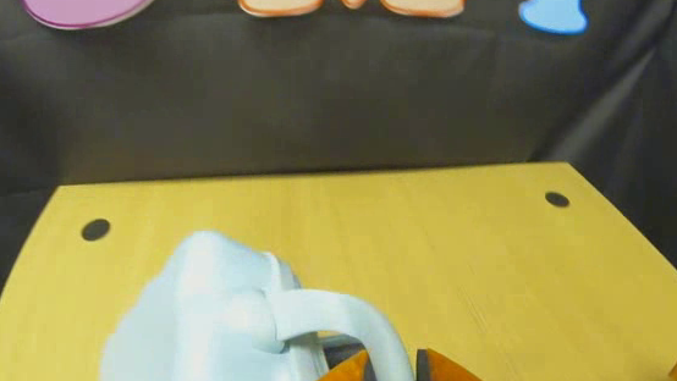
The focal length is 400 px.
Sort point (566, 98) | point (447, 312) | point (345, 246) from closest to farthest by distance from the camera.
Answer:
point (447, 312), point (345, 246), point (566, 98)

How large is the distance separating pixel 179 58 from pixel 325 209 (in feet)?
1.17

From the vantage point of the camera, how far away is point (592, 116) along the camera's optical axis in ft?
2.44

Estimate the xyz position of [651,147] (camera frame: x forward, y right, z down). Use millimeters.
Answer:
(723, 754, -127)

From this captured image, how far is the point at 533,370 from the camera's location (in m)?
0.38

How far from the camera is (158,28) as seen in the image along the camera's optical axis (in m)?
0.48

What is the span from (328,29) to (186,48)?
0.695 ft

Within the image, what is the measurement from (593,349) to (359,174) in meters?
0.52

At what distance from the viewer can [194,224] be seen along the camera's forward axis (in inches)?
23.17

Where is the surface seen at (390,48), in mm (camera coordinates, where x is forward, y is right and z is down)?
(572, 74, -254)

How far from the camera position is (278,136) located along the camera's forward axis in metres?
0.65

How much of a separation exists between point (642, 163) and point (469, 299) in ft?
2.28

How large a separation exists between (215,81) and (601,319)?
0.69 meters

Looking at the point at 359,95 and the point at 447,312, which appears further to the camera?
the point at 359,95

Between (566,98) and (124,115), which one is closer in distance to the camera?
(124,115)

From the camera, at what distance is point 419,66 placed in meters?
0.60

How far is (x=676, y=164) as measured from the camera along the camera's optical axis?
2.176 ft

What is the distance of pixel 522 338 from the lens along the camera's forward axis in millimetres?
419

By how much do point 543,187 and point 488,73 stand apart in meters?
0.29

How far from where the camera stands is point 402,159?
0.74 m

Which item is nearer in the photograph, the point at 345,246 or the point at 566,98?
the point at 345,246

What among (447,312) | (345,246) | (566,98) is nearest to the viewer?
(447,312)

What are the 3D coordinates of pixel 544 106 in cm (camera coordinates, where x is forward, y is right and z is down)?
(70.5, 41.6, -20.0)
